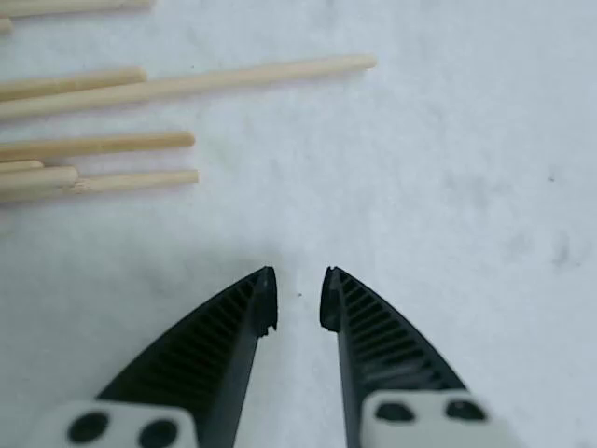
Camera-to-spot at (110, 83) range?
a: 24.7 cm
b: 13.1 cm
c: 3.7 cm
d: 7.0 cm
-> b
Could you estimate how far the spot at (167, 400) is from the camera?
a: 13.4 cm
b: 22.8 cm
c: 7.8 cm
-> c
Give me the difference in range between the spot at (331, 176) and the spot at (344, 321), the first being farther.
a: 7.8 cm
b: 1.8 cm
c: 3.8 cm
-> c
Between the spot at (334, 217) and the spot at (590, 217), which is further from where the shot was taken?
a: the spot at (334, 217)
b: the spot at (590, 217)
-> b
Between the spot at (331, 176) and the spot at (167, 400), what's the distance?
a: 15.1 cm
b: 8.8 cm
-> b
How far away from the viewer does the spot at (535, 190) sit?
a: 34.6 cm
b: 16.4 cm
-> b
